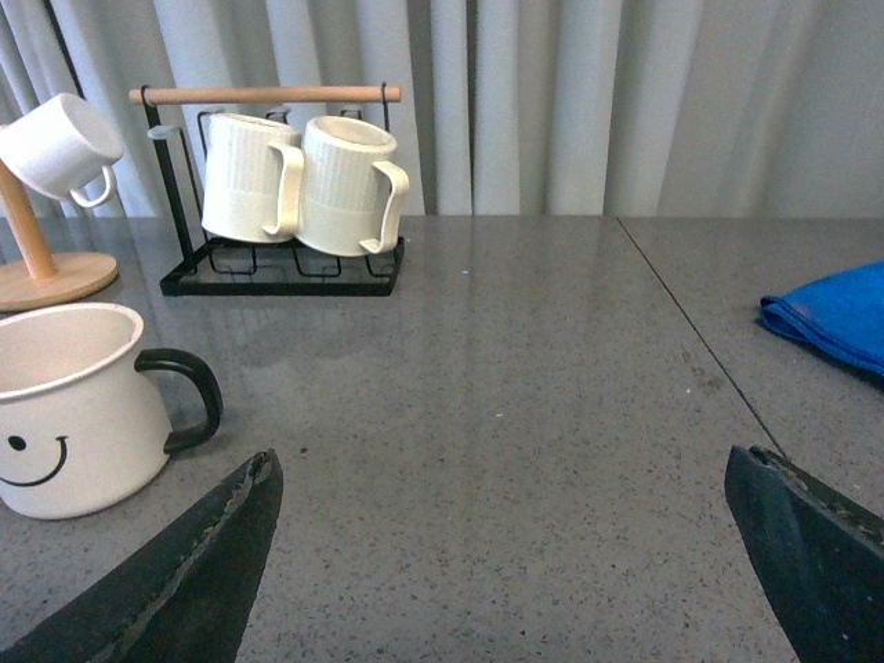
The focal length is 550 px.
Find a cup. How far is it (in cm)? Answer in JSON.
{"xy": [76, 406], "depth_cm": 26.2}
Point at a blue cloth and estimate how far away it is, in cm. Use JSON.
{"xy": [836, 318], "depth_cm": 42.9}
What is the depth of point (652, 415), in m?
0.364
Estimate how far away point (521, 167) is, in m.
0.731
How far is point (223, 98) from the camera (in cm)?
50.3
